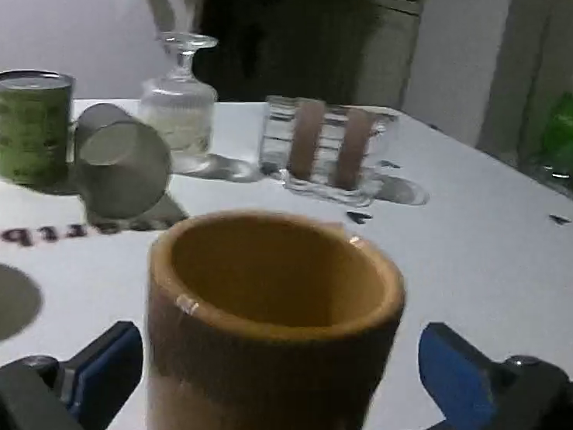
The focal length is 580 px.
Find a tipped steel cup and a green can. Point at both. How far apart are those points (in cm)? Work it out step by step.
Tipped steel cup: pixel (120, 168), depth ~ 42.3 cm
Green can: pixel (32, 136), depth ~ 44.5 cm
Difference in the image plane ~ 8.9 cm
Depth difference = 44.5 - 42.3 = 2.2 cm
Distance = sqrt(difference in the image plane**2 + depth difference**2) = sqrt(8.9**2 + 2.2**2) = 9.2 cm
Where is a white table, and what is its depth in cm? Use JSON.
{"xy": [477, 245], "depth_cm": 50.4}
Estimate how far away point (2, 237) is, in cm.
37.2
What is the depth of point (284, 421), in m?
0.11
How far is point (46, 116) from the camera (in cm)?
44.7
